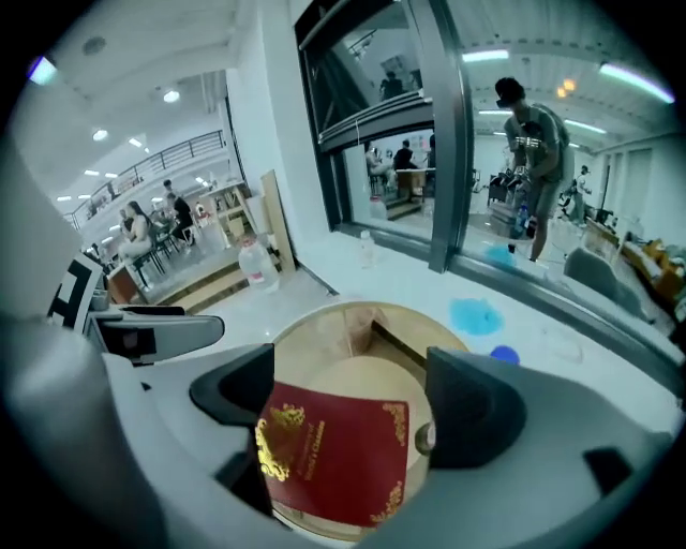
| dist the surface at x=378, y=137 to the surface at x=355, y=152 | 53.6 cm |
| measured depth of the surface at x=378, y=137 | 66.2 cm |
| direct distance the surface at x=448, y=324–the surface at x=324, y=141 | 127.8 cm |
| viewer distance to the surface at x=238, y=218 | 214.6 cm |
